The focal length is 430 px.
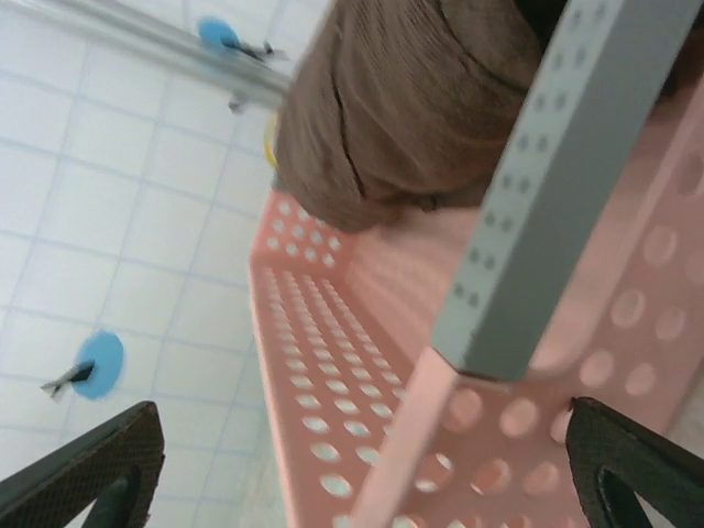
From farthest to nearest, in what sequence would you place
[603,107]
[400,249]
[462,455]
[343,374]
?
[400,249], [343,374], [462,455], [603,107]

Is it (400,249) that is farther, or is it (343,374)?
(400,249)

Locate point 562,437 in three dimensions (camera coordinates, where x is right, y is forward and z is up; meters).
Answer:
(0.050, 0.105, -0.042)

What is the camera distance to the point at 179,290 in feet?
1.713

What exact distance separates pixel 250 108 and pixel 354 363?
15.96 inches

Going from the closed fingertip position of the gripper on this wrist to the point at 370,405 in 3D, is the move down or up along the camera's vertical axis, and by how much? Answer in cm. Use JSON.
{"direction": "down", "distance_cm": 2.1}

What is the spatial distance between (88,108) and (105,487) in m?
0.503

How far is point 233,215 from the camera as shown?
1.734 feet

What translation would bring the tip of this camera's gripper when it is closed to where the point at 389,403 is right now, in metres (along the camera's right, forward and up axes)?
(0.012, 0.082, -0.022)

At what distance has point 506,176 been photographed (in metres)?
0.081

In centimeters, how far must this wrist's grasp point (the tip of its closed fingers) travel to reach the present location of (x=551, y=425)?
4.5

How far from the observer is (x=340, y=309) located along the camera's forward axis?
0.280 m

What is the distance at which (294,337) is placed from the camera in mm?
216

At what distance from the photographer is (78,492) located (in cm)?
6.8

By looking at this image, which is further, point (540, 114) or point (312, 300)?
point (312, 300)

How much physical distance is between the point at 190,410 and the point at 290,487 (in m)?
0.490

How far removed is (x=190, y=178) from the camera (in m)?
0.506

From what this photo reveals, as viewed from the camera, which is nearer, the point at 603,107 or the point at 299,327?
the point at 603,107

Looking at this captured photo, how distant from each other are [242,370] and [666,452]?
54.5cm

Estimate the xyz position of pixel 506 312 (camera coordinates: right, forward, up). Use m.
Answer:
(0.027, 0.078, -0.009)

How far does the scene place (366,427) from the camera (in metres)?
0.155

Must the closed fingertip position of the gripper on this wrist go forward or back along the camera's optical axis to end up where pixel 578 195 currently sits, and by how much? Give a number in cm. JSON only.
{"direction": "back", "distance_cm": 2.0}

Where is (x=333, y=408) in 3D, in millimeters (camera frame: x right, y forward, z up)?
(-9, 162, -54)

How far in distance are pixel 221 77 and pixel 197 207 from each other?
0.149 m

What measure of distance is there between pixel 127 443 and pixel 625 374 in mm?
114

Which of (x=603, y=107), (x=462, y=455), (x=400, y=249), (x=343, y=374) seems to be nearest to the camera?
(x=603, y=107)

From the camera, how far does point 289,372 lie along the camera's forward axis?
0.588ft
